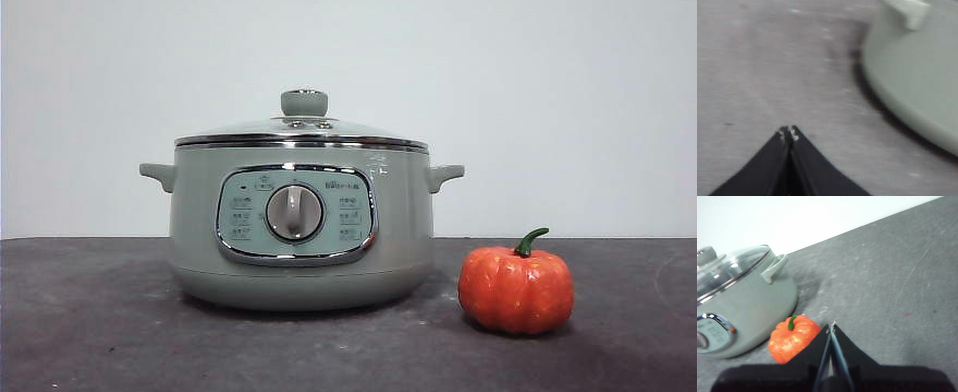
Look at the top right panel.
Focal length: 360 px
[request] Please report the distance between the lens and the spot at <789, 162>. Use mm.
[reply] About 113 millimeters.
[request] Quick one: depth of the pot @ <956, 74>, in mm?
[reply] About 294 millimeters.
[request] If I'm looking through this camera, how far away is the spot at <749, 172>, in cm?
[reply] About 9.5 centimeters.
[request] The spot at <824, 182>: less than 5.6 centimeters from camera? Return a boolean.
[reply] False
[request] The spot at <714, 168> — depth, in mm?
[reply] About 266 millimeters.
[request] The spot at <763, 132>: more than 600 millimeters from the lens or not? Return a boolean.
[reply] False
